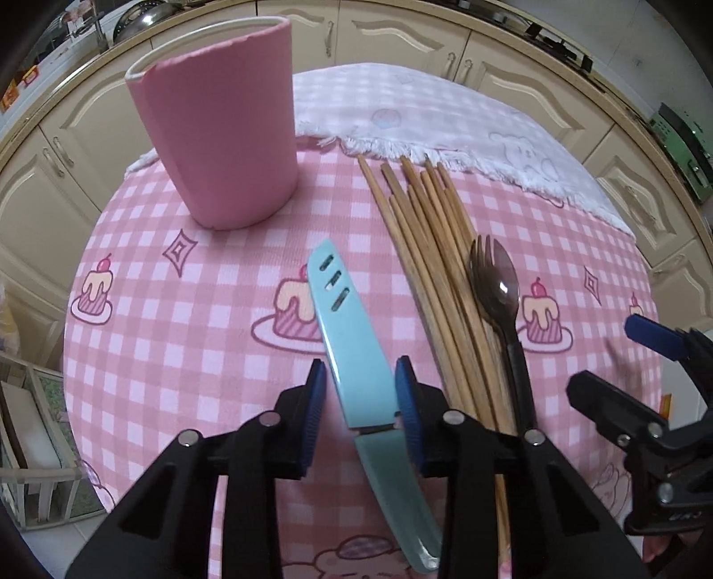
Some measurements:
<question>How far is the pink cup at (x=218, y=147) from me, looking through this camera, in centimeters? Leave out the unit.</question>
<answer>9.5</answer>
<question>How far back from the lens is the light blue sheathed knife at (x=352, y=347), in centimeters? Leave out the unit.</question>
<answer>12.6</answer>
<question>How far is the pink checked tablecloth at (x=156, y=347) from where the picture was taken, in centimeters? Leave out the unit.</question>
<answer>11.9</answer>
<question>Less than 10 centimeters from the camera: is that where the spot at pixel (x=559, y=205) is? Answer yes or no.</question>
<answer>No.</answer>
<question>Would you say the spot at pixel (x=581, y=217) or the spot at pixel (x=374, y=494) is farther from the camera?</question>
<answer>spot at pixel (x=581, y=217)</answer>
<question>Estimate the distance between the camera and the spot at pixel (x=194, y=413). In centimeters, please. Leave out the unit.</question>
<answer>11.0</answer>
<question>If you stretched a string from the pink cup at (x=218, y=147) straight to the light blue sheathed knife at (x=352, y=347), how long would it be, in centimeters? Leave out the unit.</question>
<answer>11.0</answer>
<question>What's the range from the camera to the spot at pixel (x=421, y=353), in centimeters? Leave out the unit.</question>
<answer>13.4</answer>
